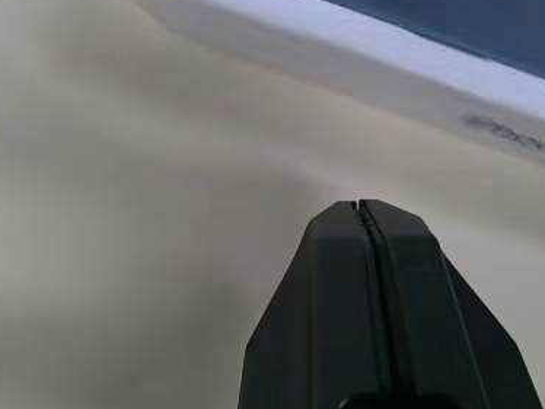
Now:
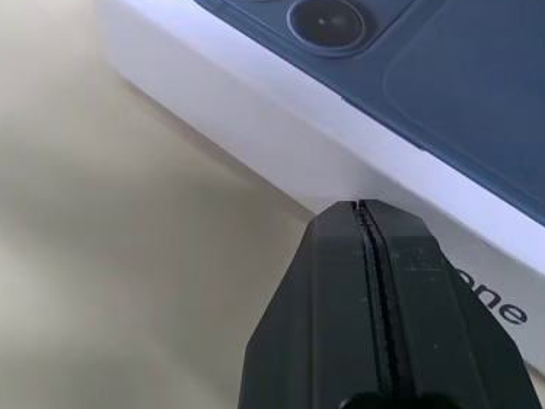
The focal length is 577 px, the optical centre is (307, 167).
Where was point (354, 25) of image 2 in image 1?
moved
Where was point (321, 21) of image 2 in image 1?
moved
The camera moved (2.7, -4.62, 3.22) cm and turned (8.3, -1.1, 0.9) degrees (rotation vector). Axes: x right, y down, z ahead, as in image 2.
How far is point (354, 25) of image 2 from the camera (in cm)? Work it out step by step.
Match in image 1: it moved, so can't triangulate
Estimated depth ~ 11.4 cm
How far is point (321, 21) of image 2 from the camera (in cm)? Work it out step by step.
Match in image 1: it moved, so can't triangulate
Estimated depth ~ 11.3 cm
